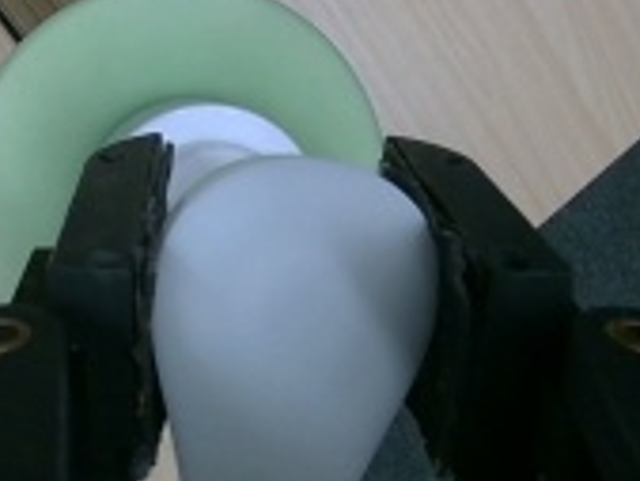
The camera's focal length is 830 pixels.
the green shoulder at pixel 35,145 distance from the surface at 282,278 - 8.5 cm.
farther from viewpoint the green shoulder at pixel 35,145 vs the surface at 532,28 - The surface at 532,28.
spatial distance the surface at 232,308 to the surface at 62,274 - 2.0 cm.
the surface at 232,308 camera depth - 8.9 cm.
